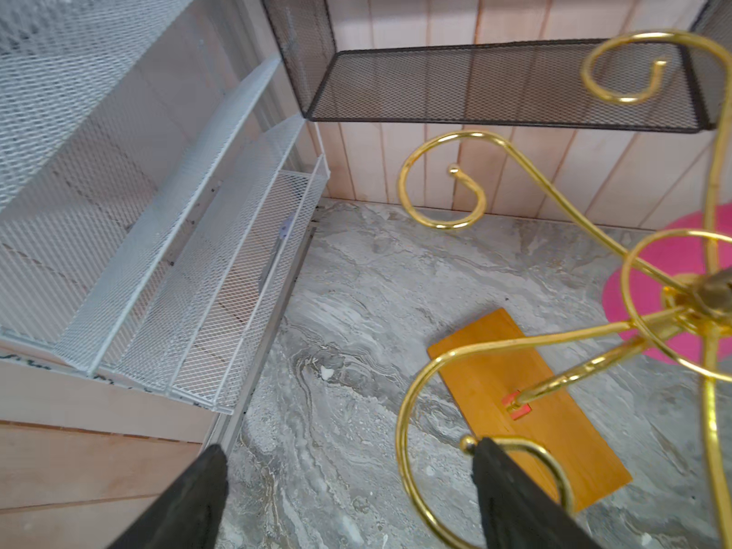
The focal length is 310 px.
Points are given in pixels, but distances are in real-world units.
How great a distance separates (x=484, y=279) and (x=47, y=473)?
0.560 meters

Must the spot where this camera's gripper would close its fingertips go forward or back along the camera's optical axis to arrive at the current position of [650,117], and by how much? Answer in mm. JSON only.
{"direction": "forward", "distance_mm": 155}

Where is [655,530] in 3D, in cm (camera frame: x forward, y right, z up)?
(32.6, 29.6, -24.6)

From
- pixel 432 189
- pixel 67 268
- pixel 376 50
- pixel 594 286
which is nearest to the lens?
pixel 67 268

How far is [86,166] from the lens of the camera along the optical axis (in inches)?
10.52

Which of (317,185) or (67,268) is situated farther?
(317,185)

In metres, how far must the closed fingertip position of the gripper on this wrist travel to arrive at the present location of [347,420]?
0.352

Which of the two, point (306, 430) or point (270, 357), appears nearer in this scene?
point (306, 430)

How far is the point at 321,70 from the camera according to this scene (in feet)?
1.110

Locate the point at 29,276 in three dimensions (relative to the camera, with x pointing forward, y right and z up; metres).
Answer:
(0.235, -0.277, -0.001)

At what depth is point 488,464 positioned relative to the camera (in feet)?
0.275

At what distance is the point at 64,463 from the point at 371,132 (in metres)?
0.541

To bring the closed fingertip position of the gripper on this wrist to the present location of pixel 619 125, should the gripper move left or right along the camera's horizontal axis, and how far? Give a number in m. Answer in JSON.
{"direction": "right", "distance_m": 0.198}

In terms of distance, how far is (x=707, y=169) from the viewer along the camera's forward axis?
419 mm

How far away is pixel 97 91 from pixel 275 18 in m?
0.158

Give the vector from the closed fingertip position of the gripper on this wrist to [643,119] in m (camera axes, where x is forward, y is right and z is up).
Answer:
(0.155, 0.214, 0.162)

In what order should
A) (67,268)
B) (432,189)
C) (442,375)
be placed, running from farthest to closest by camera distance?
(432,189), (442,375), (67,268)

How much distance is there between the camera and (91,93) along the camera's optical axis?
153mm

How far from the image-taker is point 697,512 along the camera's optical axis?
32.9 centimetres

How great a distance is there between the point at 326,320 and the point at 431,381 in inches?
7.11

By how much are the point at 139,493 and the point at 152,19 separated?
484mm

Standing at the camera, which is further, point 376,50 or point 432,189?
point 432,189

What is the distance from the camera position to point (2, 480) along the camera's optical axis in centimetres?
24.2

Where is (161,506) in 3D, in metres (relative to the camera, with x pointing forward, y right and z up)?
(0.065, -0.046, -0.049)

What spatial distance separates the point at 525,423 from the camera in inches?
14.50

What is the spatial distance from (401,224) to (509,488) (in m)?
0.501

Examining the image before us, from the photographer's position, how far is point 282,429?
0.423 meters
